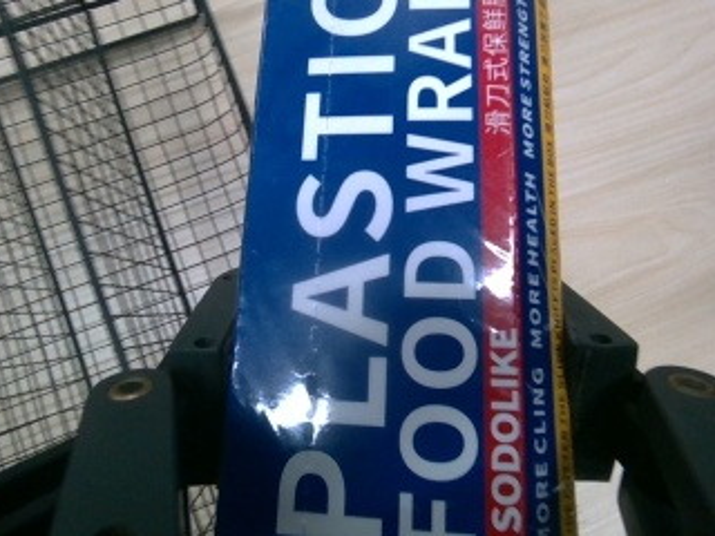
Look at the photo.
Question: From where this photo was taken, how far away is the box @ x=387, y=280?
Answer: Looks like 7.2 cm.

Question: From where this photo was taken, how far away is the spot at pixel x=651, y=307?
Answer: Looks like 34.0 cm.

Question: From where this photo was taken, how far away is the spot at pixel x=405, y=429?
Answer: Looks like 6.7 cm.

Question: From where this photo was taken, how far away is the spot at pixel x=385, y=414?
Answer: Looks like 6.8 cm.

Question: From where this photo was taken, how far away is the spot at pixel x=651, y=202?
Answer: Looks like 34.9 cm.

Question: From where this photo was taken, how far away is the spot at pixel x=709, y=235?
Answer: Looks like 35.0 cm.

